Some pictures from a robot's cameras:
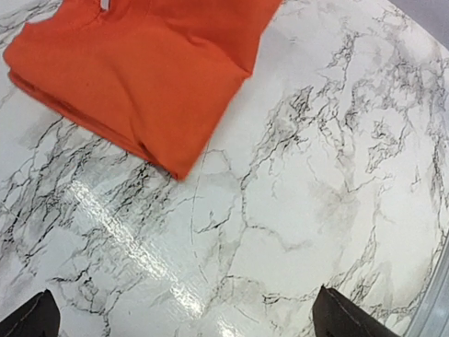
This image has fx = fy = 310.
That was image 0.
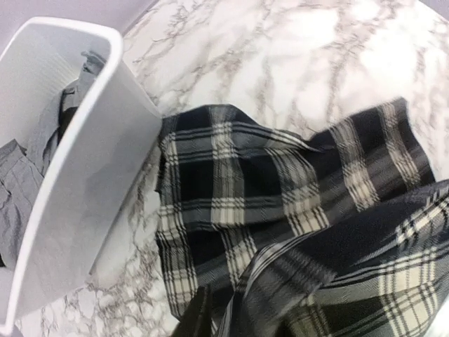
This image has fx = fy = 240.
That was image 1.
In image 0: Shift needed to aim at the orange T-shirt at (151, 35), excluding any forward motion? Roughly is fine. 29 millimetres left and 72 millimetres up in the tool frame.
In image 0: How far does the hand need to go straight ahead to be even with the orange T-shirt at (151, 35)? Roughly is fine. 210 millimetres ahead.
